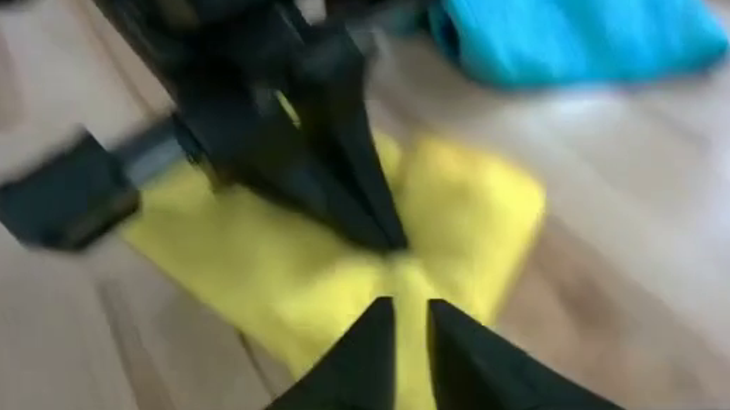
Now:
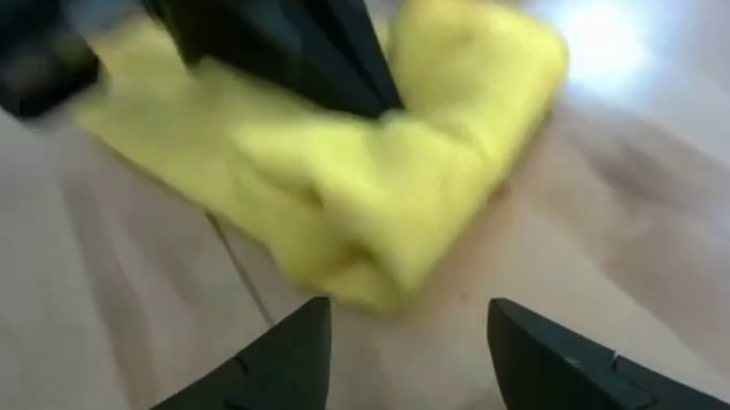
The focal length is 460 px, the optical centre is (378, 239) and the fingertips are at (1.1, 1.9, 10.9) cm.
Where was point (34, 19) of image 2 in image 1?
[104, 194]
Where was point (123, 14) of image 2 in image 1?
[169, 163]
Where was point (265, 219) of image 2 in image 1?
[287, 345]
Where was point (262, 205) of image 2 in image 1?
[286, 331]
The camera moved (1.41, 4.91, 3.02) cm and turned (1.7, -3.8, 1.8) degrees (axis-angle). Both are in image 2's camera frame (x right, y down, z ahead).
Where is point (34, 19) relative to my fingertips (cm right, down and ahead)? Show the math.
Same point in image 1: (104, 194)
Lens distortion: small
With the camera's turn undone = (104, 194) rotated by (-1.7, 3.8, -1.8) degrees = (143, 217)
Parallax in y = 217 - 19 = 198 px
Pixels from centre = 217 - 239 = -22 px
Depth = (focal length * move down - pixels from centre * move ahead) / parallax = (460 * 4.91 - (-22) * 3.02) / 198 = (2258.6 - (-66.44)) / 198 = 2325.04 / 198 = 11.7 cm
Right of the camera = (x - centre x) * depth / focal length = (34 - 378) * 11.7 / 460 = -8.7 cm
Down from the camera = (y - centre y) * depth / focal length = (19 - 239) * 11.7 / 460 = -5.6 cm
Offset = (right, down, depth) - fingertips = (-8.7, -5.6, 11.7) - (1.1, 1.9, 10.9) = (-9.8, -7.5, 0.8) cm
Would the fingertips close on that exact spot? no
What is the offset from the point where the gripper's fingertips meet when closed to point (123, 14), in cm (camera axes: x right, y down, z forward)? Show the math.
Same point in image 1: (169, 163)
Lens distortion: small
With the camera's turn undone = (169, 163) rotated by (-1.7, 3.8, -1.8) degrees = (204, 185)
Parallax in y = 185 - 14 = 171 px
Pixels from centre = 185 - 239 = -54 px
Depth = (focal length * move down - pixels from centre * move ahead) / parallax = (460 * 4.91 - (-54) * 3.02) / 171 = (2258.6 - (-163.08)) / 171 = 2421.68 / 171 = 14.2 cm
Right of the camera = (x - centre x) * depth / focal length = (123 - 378) * 14.2 / 460 = -7.9 cm
Down from the camera = (y - centre y) * depth / focal length = (14 - 239) * 14.2 / 460 = -6.9 cm
Offset = (right, down, depth) - fingertips = (-7.9, -6.9, 14.2) - (1.1, 1.9, 10.9) = (-9.0, -8.8, 3.3) cm
Would the fingertips close on that exact spot? no
